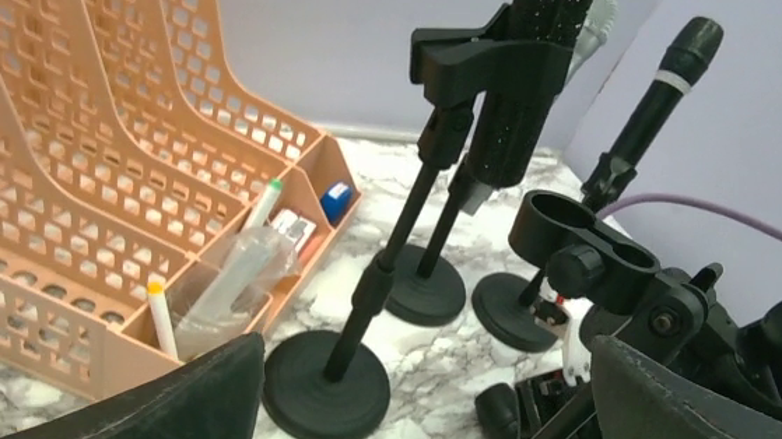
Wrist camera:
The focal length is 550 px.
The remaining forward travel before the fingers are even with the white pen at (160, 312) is 126 mm.
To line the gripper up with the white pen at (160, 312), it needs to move 180 mm to the left.
